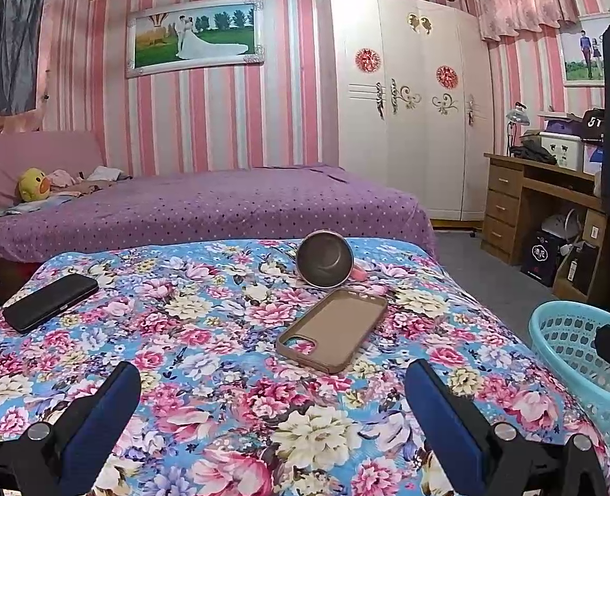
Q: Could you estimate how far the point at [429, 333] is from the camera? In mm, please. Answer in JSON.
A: {"result_mm": 332}
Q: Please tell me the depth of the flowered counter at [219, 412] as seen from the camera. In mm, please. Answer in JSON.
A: {"result_mm": 223}
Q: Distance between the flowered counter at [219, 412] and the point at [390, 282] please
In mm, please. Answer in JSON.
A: {"result_mm": 300}
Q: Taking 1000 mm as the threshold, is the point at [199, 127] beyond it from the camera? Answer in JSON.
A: {"result": true}
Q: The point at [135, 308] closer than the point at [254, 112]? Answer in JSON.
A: {"result": true}
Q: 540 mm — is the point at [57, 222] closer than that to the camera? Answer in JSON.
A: {"result": false}
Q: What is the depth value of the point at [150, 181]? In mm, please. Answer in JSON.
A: {"result_mm": 2072}
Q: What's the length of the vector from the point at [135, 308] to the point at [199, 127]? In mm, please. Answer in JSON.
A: {"result_mm": 2806}
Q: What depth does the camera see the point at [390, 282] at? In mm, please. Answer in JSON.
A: {"result_mm": 444}
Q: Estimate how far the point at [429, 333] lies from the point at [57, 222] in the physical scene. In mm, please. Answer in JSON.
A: {"result_mm": 1334}
